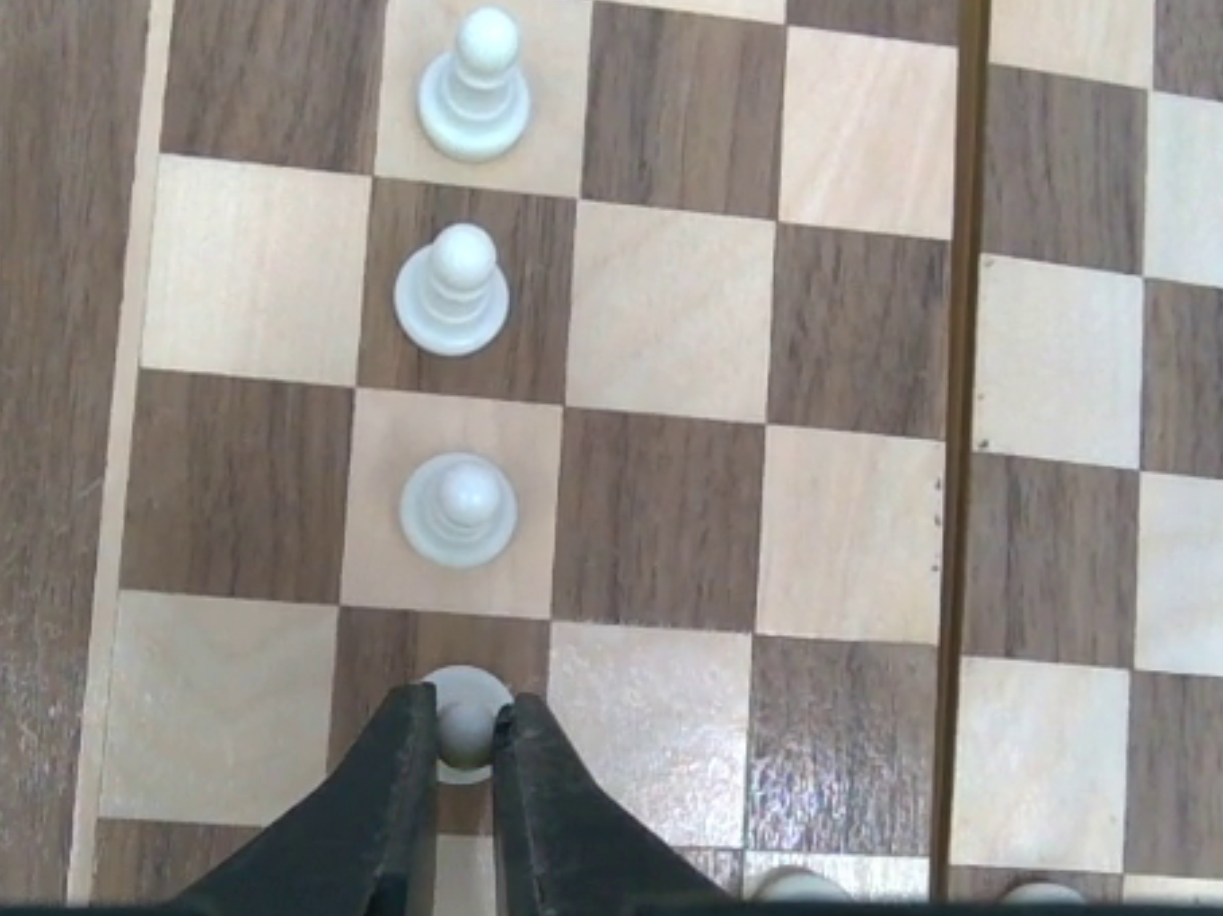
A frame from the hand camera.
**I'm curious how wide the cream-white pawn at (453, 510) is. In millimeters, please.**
15 mm

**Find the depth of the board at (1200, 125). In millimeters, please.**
184 mm

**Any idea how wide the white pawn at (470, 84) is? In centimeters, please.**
1.5 cm

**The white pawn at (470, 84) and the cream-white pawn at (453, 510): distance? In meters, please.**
0.058 m

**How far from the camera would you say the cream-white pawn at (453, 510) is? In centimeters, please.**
15.5 cm

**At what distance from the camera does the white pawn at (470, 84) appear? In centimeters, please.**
15.7 cm

